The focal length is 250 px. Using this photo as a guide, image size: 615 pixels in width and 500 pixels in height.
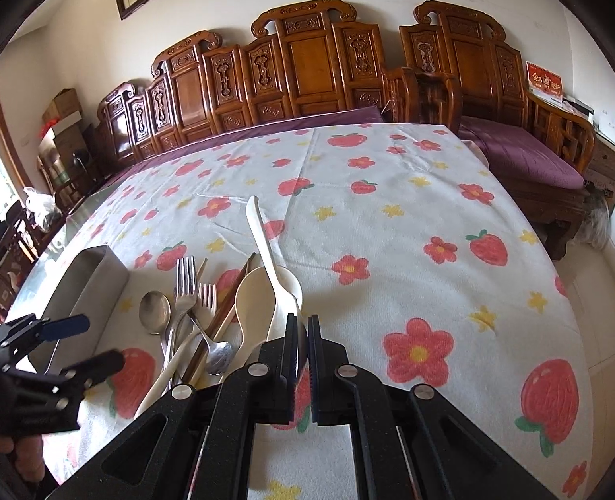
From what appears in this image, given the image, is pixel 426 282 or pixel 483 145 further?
pixel 483 145

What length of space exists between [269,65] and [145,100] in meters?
0.887

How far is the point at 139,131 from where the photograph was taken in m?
1.239

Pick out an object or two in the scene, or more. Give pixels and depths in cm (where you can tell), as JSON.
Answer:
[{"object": "white plastic spoon", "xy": [264, 248]}, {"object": "counter", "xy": [383, 240], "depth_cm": 24.3}]

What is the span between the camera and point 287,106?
106.6 cm

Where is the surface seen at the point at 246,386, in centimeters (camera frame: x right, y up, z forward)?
(-2.0, -4.4, 6.9)

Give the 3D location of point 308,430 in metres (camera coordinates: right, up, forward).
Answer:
(0.001, -0.119, 0.130)

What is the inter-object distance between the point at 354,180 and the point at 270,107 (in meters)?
1.009

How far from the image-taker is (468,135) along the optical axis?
0.610m

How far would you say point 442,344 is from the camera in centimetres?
15.5

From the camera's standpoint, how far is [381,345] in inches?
6.58

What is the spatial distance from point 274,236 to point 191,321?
0.131 meters

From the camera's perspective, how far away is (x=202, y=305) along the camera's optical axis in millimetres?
217

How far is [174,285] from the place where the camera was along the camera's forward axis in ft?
0.823

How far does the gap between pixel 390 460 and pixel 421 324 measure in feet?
0.491

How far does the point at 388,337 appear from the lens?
6.68 inches

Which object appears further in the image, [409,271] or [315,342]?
[409,271]

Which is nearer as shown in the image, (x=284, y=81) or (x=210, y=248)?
(x=210, y=248)
